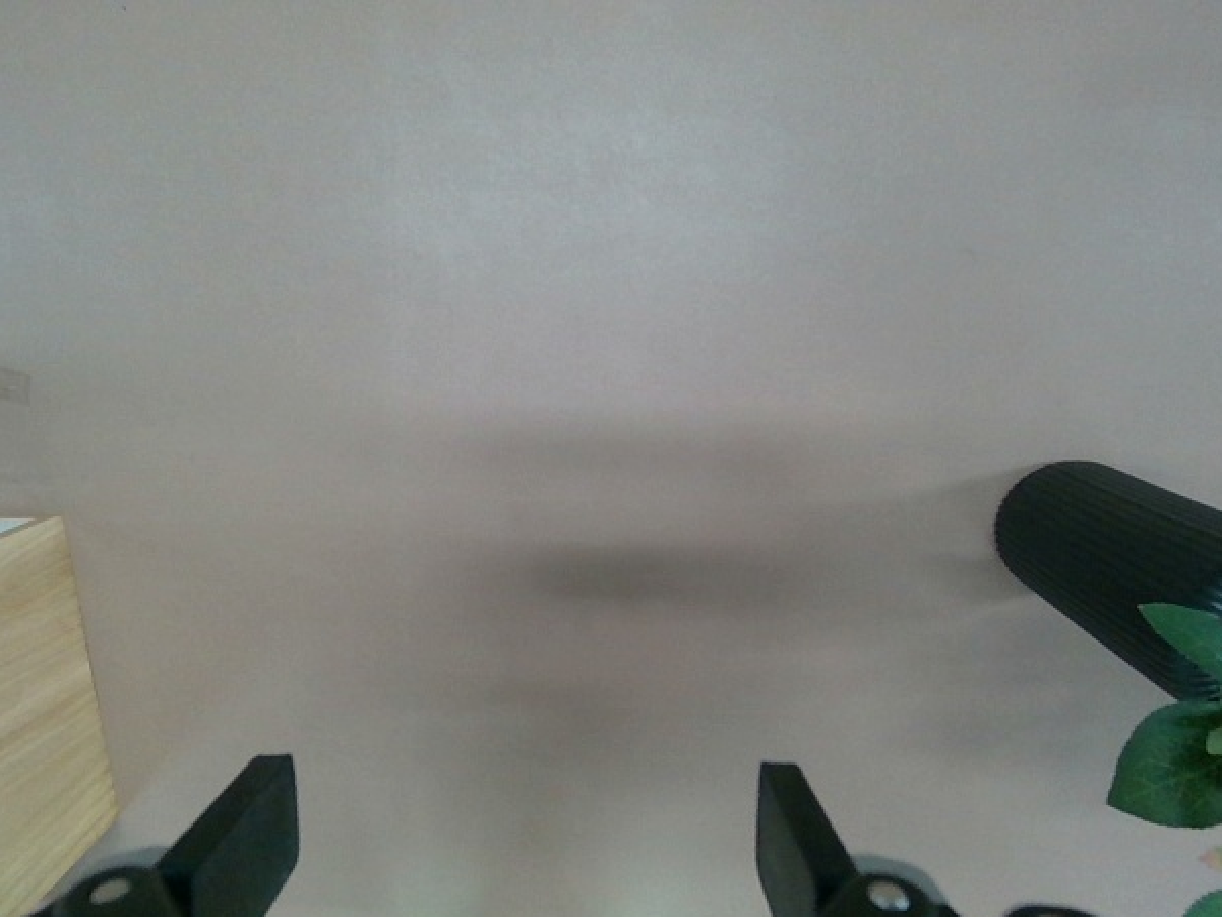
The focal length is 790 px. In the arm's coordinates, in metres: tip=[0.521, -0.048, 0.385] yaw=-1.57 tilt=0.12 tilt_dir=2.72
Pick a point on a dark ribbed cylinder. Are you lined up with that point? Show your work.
Dark ribbed cylinder: pixel (1098, 539)
Spot straight below the gripper: (593, 450)
Gap right in the picture: about 0.290 m
Gap up in the picture: about -0.034 m
Picture right, in the arm's axes = (cos(yaw), sin(yaw)) = (cos(-1.57), sin(-1.57)) = (0.001, -1.000)
Picture up, in the arm's axes = (-sin(yaw), cos(yaw)) = (1.000, 0.001)
Move = gap right * picture right + gap up * picture up = 0.290 * (0.001, -1.000) + (-0.034) * (1.000, 0.001) = (-0.034, -0.290) m
Goal = tip + move = (0.521, -0.048) + (-0.034, -0.290) = (0.487, -0.338) m
Distance to move = sqrt((-0.034)^2 + (-0.290)^2) = 0.292 m
Lined up (within 0.02 m)? 0.292 >= 0.02, so no
